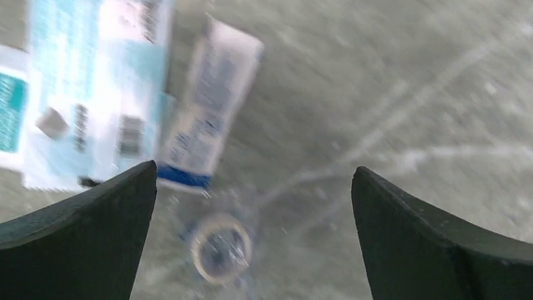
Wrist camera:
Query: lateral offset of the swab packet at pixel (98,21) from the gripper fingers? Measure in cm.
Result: Left 7.0 cm.
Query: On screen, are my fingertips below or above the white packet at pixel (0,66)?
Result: Below.
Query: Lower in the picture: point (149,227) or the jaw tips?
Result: Point (149,227).
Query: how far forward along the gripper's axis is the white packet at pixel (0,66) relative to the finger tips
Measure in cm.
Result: Around 4.1 cm.
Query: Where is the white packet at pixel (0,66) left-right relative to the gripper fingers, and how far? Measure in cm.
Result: Left 11.5 cm.
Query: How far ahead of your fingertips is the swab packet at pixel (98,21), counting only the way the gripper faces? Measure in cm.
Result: Around 5.7 cm.
